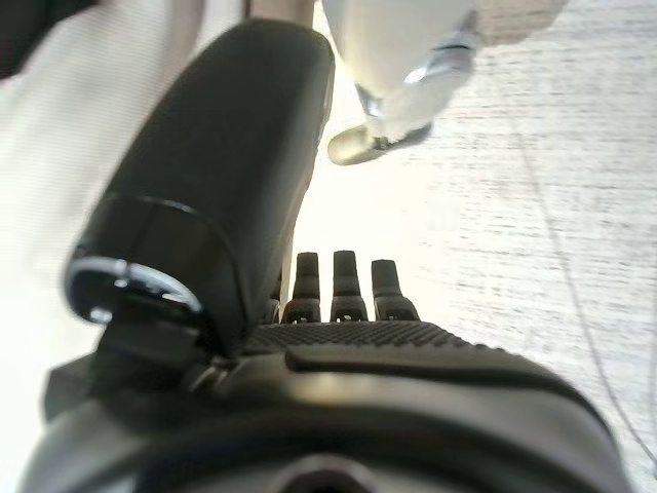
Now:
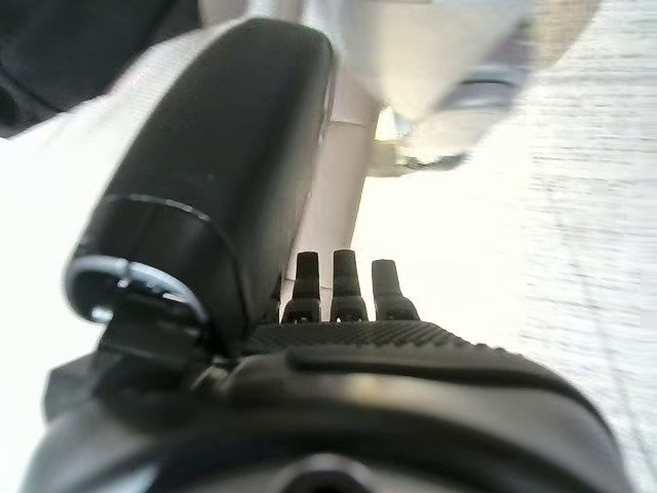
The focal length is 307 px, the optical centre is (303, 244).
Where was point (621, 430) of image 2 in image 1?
[552, 364]
